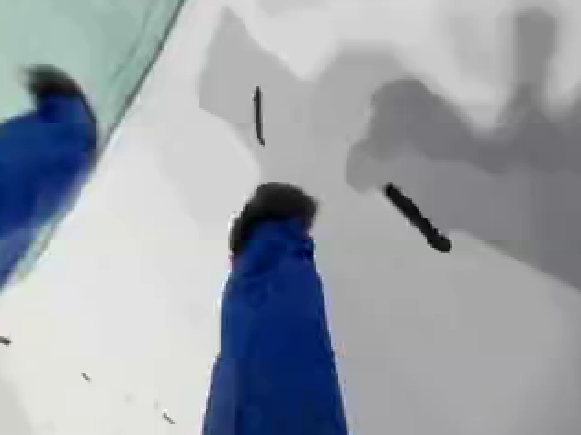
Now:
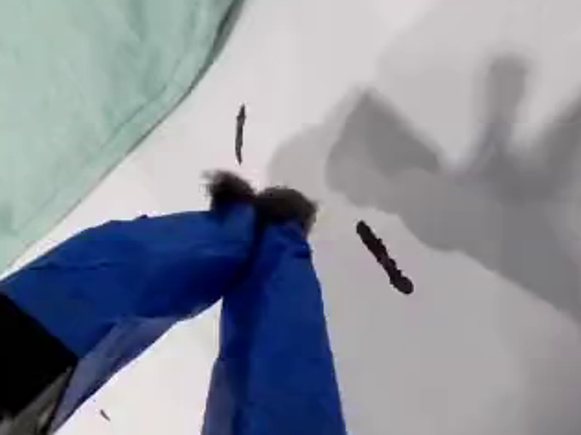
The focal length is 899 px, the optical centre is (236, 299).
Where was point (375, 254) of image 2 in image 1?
[407, 215]
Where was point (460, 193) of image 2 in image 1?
[487, 140]
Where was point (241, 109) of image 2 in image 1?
[256, 90]
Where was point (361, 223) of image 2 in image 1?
[389, 184]
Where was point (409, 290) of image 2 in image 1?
[447, 249]
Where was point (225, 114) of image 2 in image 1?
[245, 98]
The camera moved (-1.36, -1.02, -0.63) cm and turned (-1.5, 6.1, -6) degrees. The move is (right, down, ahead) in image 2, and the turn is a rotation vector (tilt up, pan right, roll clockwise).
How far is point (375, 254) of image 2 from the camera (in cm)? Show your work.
In image 1: (407, 215)
Lens distortion: small
Without the rotation = (407, 215) rotated by (1.5, -6.1, 6) degrees = (319, 206)
Shift in x = 319 - 375 = -56 px
Pixels from centre = 319 - 236 = 83 px
Depth = (focal length * move right - pixels from centre * move ahead) / shift = (899 * (-1.36) - 83 * (-0.63)) / (-56) = (-1222.64 - (-52.29)) / (-56) = -1170.35 / (-56) = 20.9 cm
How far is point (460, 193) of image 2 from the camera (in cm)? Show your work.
In image 1: (487, 140)
Lens distortion: small
Without the rotation = (487, 140) rotated by (1.5, -6.1, 6) degrees = (403, 142)
Shift in x = 403 - 460 = -57 px
Pixels from centre = 403 - 236 = 167 px
Depth = (focal length * move right - pixels from centre * move ahead) / shift = (899 * (-1.36) - 167 * (-0.63)) / (-57) = (-1222.64 - (-105.21)) / (-57) = -1117.43 / (-57) = 19.6 cm
